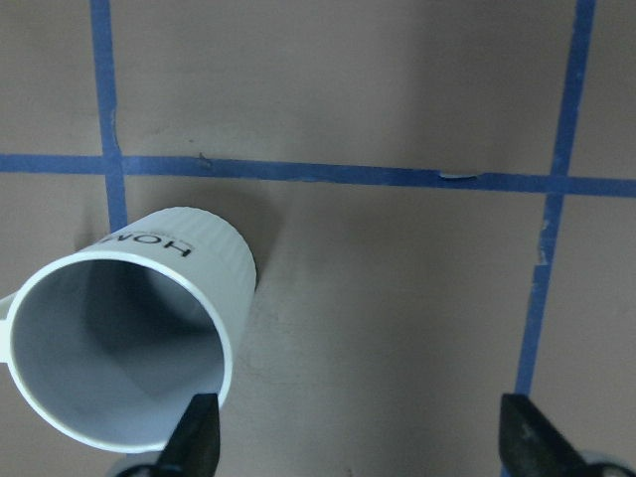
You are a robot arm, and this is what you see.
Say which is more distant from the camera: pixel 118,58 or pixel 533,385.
Pixel 533,385.
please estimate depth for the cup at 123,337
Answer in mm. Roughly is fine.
241 millimeters.
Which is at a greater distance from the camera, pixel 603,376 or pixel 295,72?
Pixel 603,376.
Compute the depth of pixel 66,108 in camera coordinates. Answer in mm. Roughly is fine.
240 millimeters.
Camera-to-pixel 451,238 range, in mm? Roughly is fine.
258 millimeters.
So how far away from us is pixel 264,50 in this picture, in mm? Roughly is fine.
233 millimeters.
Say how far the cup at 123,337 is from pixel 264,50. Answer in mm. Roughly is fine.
165 millimeters.
